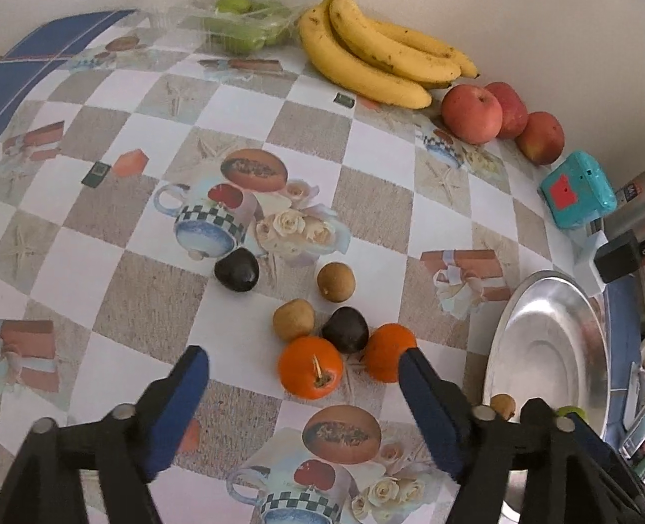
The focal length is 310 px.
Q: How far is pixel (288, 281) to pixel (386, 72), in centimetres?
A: roughly 24.2 cm
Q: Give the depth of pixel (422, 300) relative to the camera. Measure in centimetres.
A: It's about 22.2 cm away.
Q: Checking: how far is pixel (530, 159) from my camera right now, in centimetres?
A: It's about 34.6 cm away.
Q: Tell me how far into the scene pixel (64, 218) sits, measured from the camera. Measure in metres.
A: That's 0.174 m.
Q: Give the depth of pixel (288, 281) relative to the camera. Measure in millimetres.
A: It's roughly 202 mm from the lens.
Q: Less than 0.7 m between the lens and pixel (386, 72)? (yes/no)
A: Yes
